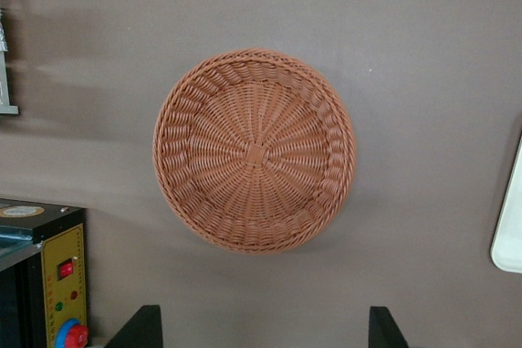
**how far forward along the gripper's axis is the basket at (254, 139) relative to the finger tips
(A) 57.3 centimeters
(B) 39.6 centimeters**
(B)

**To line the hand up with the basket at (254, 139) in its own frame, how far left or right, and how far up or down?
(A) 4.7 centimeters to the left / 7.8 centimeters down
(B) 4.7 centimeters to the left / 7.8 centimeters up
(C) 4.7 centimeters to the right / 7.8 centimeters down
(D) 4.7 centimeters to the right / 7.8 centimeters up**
(B)

